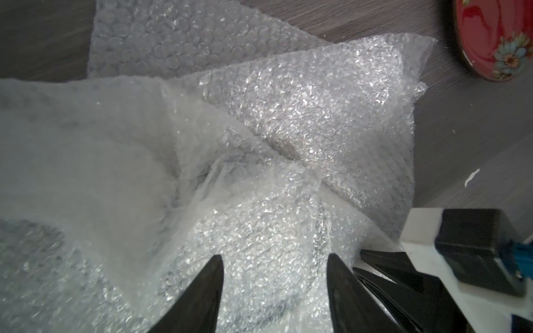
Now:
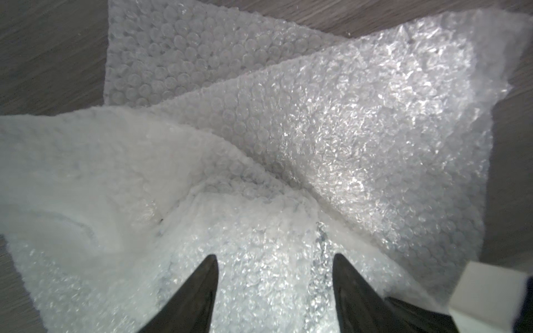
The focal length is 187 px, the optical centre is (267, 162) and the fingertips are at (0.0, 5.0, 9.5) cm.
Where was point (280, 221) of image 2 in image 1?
[290, 188]
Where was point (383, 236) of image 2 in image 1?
[358, 199]
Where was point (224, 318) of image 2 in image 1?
[237, 289]
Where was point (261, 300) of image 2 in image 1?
[273, 263]
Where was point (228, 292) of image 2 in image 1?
[242, 263]
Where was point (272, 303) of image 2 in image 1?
[283, 263]
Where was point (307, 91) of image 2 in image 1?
[305, 79]
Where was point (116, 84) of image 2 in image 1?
[107, 58]
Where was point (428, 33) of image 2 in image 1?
[379, 45]
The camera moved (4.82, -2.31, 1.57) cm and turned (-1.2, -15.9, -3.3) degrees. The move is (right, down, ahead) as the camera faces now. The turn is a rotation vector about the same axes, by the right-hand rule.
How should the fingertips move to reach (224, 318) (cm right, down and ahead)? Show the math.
Match in image 1: (237, 289)
Lens distortion: small
Corrected for the turn = (237, 289) rotated by (1.2, 15.9, 3.3) degrees = (282, 282)
Parallax in x = 282 - 224 = 58 px
Pixels from centre = 282 - 267 = 15 px
Depth = (focal length · move right - pixels from centre · move ahead) / parallax = (187 · 4.82 - 15 · 1.57) / 58 = (901.34 - 23.55) / 58 = 877.79 / 58 = 15.1 cm
Right of the camera ≈ -3.5 cm
Down from the camera ≈ 11.9 cm
From the fingertips = (right, down, depth) - fingertips = (-3.5, 11.9, 15.1) - (0.0, 5.0, 9.5) = (-3.5, 6.9, 5.6) cm
Would the fingertips close on that exact spot? no
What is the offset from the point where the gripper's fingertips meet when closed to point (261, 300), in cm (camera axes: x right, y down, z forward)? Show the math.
Match in image 1: (273, 263)
Lens distortion: small
Corrected for the turn = (273, 263) rotated by (1.2, 15.9, 3.3) degrees = (320, 264)
Parallax in x = 320 - 261 = 59 px
Pixels from centre = 320 - 267 = 53 px
Depth = (focal length · move right - pixels from centre · move ahead) / parallax = (187 · 4.82 - 53 · 1.57) / 59 = (901.34 - 83.21) / 59 = 818.13 / 59 = 13.9 cm
Right of the camera ≈ -0.5 cm
Down from the camera ≈ 9.6 cm
From the fingertips = (right, down, depth) - fingertips = (-0.5, 9.6, 13.9) - (0.0, 5.0, 9.5) = (-0.5, 4.6, 4.4) cm
Would the fingertips close on that exact spot? no
